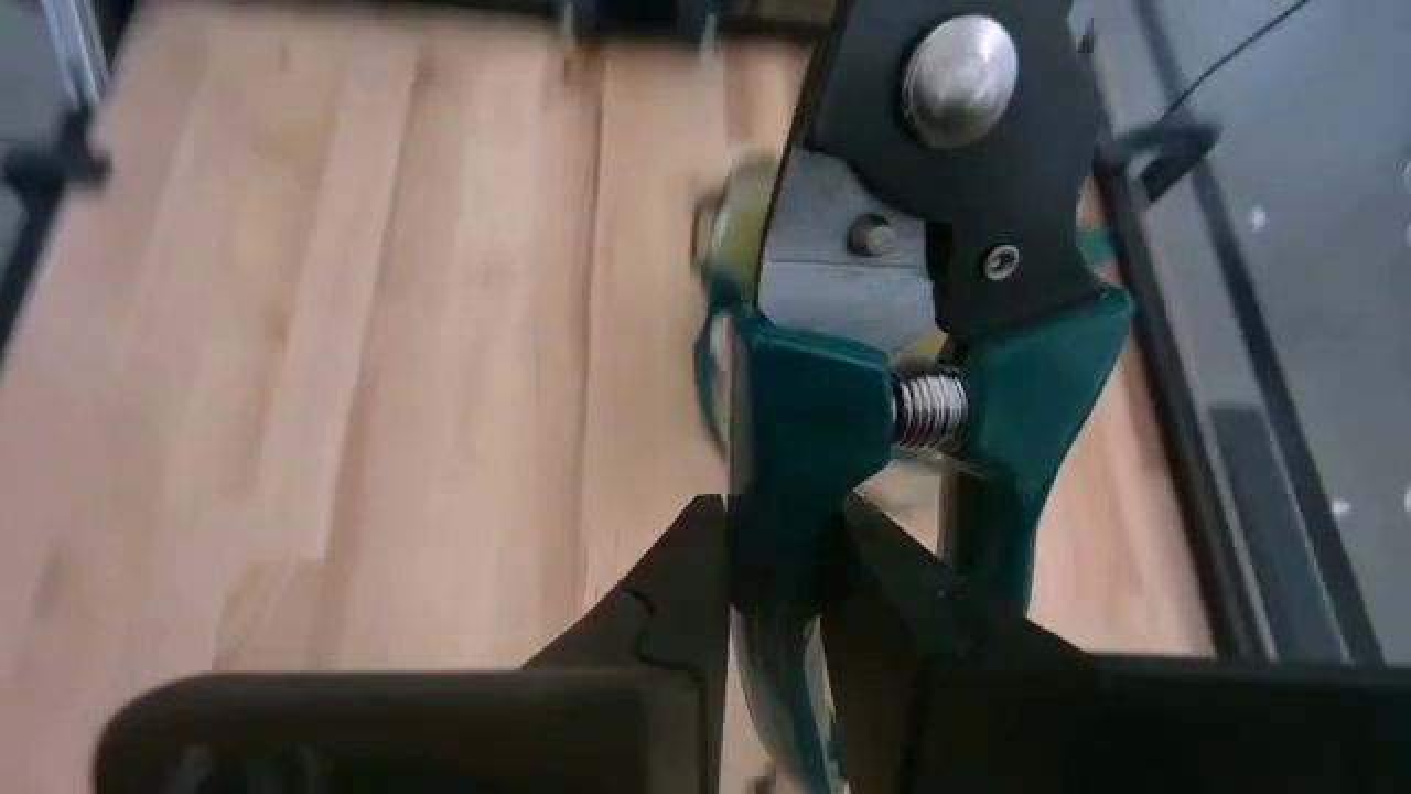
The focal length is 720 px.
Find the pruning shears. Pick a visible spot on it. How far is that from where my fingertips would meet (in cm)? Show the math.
Where the fingertips would meet: at (768, 522), depth ≈ 10.9 cm
Pruning shears: at (916, 420), depth ≈ 9.1 cm
Forward = object depth − fingertip depth = 9.1 − 10.9 = -1.8 cm
Right of the fingertips ≈ 1.7 cm
Down from the fingertips ≈ -1.6 cm
Total distance = √(forward² + right² + down²) = √((-1.8)² + 1.7² + (-1.6)²) = 2.9 cm
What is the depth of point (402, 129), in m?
0.50
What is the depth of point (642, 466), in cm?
43.4
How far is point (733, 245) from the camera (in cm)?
34.7
